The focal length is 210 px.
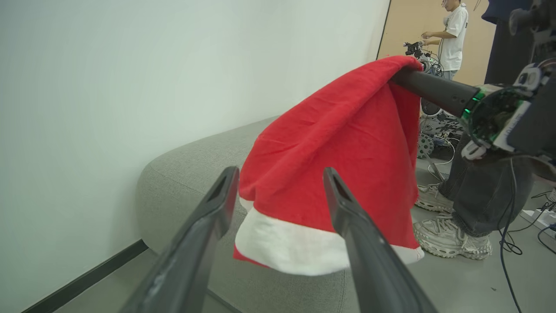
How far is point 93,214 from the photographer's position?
0.485m

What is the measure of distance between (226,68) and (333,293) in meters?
0.682

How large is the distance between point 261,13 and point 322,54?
2.218 ft

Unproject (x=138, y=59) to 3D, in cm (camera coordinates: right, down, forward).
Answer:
(-32.0, -24.1, 45.9)

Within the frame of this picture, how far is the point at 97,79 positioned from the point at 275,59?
0.651 meters

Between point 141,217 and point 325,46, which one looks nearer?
point 141,217

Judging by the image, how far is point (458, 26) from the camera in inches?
76.25

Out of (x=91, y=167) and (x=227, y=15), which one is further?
(x=227, y=15)

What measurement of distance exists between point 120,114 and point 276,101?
26.89 inches

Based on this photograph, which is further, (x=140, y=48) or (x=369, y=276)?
(x=140, y=48)

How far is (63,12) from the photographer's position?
0.328m

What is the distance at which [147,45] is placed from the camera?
1.522 feet

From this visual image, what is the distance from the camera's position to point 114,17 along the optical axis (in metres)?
0.392

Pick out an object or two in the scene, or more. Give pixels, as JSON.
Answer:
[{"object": "clothing", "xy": [330, 143]}]

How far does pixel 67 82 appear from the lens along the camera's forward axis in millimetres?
369

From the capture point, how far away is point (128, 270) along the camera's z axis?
1.870 ft

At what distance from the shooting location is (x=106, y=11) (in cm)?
37.8

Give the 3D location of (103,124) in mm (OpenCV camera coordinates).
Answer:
(-388, -90, 444)
